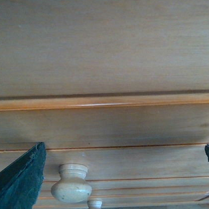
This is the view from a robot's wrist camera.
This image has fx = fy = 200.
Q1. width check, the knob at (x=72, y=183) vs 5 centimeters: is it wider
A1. nope

